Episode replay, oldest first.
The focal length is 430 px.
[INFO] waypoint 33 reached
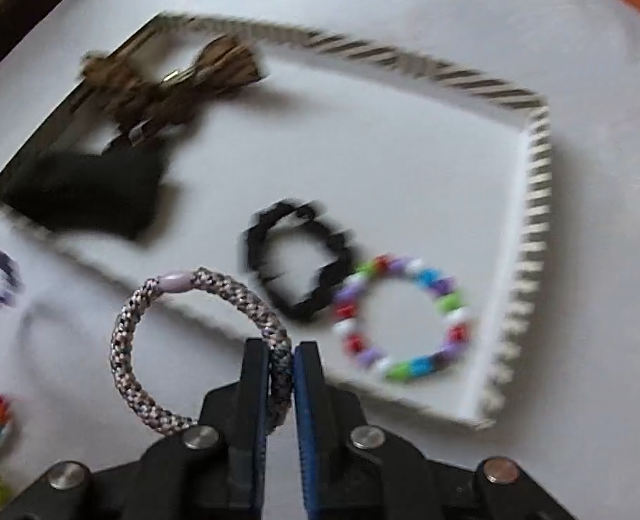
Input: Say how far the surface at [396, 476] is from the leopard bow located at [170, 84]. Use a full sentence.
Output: The actual distance between the surface at [396, 476] and the leopard bow located at [170, 84] is close to 0.301 m.
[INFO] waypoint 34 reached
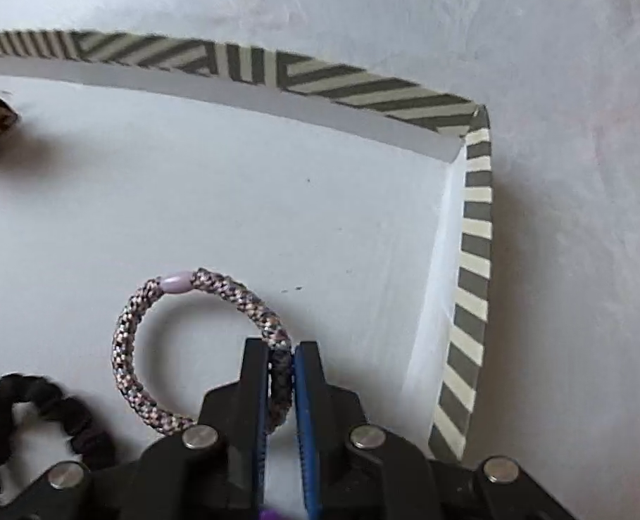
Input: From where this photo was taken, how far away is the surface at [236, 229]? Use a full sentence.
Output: The distance between the lens and the surface at [236, 229] is 0.156 m.
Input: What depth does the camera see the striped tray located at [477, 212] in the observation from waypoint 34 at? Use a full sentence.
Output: The range from the camera to the striped tray located at [477, 212] in the observation from waypoint 34 is 0.133 m.
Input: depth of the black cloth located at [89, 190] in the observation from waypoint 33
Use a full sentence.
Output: In camera coordinates, the black cloth located at [89, 190] in the observation from waypoint 33 has a depth of 0.232 m.
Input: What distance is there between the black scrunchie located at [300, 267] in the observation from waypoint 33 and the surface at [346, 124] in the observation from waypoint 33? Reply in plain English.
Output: Straight-line distance, the black scrunchie located at [300, 267] in the observation from waypoint 33 to the surface at [346, 124] in the observation from waypoint 33: 0.114 m.
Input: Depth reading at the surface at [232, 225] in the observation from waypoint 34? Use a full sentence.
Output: The surface at [232, 225] in the observation from waypoint 34 has a depth from the camera of 0.156 m.
